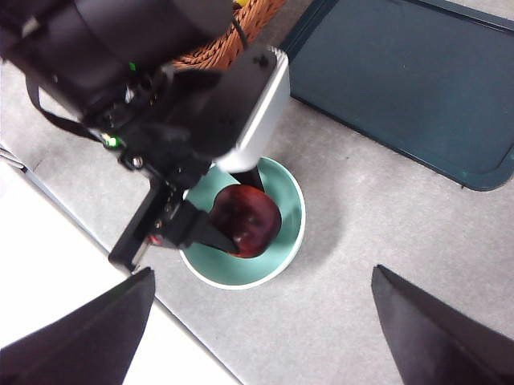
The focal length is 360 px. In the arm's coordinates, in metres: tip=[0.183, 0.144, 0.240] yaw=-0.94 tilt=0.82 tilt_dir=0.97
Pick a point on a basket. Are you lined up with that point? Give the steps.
Basket: at (220, 52)
Going straight down, the gripper lands at: (347, 316)
Offset right in the image ~ -0.096 m
Offset up in the image ~ 0.250 m
Image right, in the arm's axes = (cos(yaw), sin(yaw)) = (cos(-0.94), sin(-0.94)) = (0.590, -0.808)
Image up, in the arm's axes = (-sin(yaw), cos(yaw)) = (0.808, 0.590)
Move = offset right * image right + offset up * image up = -0.096 * (0.590, -0.808) + 0.250 * (0.808, 0.590) = (0.145, 0.225) m
New position = tip + move = (0.183, 0.144) + (0.145, 0.225) = (0.328, 0.369) m
Distance to move = sqrt(0.145**2 + 0.225**2) = 0.268 m
Lined up (within 0.02 m)? 0.268 >= 0.02, so no
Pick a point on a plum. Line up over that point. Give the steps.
Plum: at (245, 214)
Going straight down, the gripper lands at: (347, 316)
Offset right in the image ~ -0.061 m
Offset up in the image ~ 0.071 m
Image right, in the arm's axes = (cos(yaw), sin(yaw)) = (cos(-0.94), sin(-0.94)) = (0.590, -0.808)
Image up, in the arm's axes = (-sin(yaw), cos(yaw)) = (0.808, 0.590)
Move = offset right * image right + offset up * image up = -0.061 * (0.590, -0.808) + 0.071 * (0.808, 0.590) = (0.021, 0.091) m
New position = tip + move = (0.183, 0.144) + (0.021, 0.091) = (0.204, 0.235) m
Distance to move = sqrt(0.021**2 + 0.091**2) = 0.093 m
Already lined up (within 0.02 m)? 0.093 >= 0.02, so no
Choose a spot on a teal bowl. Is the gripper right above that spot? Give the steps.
Teal bowl: at (222, 270)
Going straight down, the gripper lands at: (347, 316)
Offset right in the image ~ -0.099 m
Offset up in the image ~ 0.036 m
Image right, in the arm's axes = (cos(yaw), sin(yaw)) = (cos(-0.94), sin(-0.94)) = (0.590, -0.808)
Image up, in the arm's axes = (-sin(yaw), cos(yaw)) = (0.808, 0.590)
Move = offset right * image right + offset up * image up = -0.099 * (0.590, -0.808) + 0.036 * (0.808, 0.590) = (-0.029, 0.101) m
New position = tip + move = (0.183, 0.144) + (-0.029, 0.101) = (0.154, 0.245) m
Distance to move = sqrt((-0.029)**2 + 0.101**2) = 0.105 m
Lined up (within 0.02 m)? 0.105 >= 0.02, so no
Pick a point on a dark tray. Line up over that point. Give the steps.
Dark tray: at (414, 74)
Going straight down, the gripper lands at: (347, 316)
Offset right in the image ~ 0.085 m
Offset up in the image ~ 0.225 m
Image right, in the arm's axes = (cos(yaw), sin(yaw)) = (cos(-0.94), sin(-0.94)) = (0.590, -0.808)
Image up, in the arm's axes = (-sin(yaw), cos(yaw)) = (0.808, 0.590)
Move = offset right * image right + offset up * image up = 0.085 * (0.590, -0.808) + 0.225 * (0.808, 0.590) = (0.232, 0.064) m
New position = tip + move = (0.183, 0.144) + (0.232, 0.064) = (0.415, 0.208) m
Distance to move = sqrt(0.232**2 + 0.064**2) = 0.241 m
Already lined up (within 0.02 m)? 0.241 >= 0.02, so no
